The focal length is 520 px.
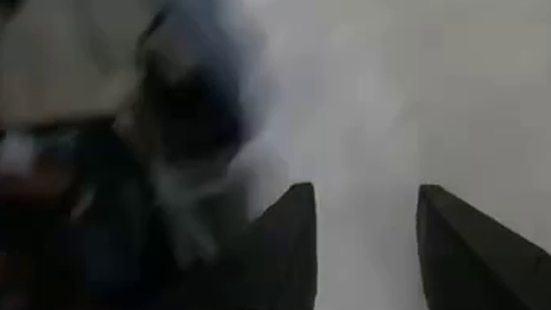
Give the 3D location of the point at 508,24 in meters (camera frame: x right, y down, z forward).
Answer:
(0.079, -0.044, 0.168)

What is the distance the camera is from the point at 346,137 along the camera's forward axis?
0.796 feet

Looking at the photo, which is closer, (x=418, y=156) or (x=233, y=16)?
(x=418, y=156)

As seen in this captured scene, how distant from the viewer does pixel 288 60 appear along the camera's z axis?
26.4 centimetres

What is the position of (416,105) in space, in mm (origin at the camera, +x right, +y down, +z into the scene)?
(57, -20, 206)

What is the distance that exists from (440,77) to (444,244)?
0.402 ft

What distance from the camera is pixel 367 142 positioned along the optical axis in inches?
9.17

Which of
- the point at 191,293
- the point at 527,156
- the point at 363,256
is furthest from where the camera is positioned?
the point at 363,256

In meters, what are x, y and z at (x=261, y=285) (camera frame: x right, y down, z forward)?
(-0.002, 0.016, 0.065)

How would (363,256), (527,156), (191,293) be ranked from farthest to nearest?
(363,256), (527,156), (191,293)

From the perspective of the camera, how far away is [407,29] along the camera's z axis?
0.20m

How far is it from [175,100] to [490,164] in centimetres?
19.4

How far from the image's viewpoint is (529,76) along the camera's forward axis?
0.17 metres

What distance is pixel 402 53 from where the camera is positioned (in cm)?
20.6

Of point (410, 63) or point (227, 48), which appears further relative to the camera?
point (227, 48)

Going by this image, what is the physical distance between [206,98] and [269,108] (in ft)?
0.17

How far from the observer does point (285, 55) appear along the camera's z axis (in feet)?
0.87

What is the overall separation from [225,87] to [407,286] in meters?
0.16

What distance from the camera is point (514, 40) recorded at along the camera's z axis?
0.549 ft

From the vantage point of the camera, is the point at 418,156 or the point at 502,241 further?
the point at 418,156

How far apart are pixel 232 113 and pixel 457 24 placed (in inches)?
6.41

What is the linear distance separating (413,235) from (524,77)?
0.09 metres

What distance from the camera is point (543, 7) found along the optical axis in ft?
0.52
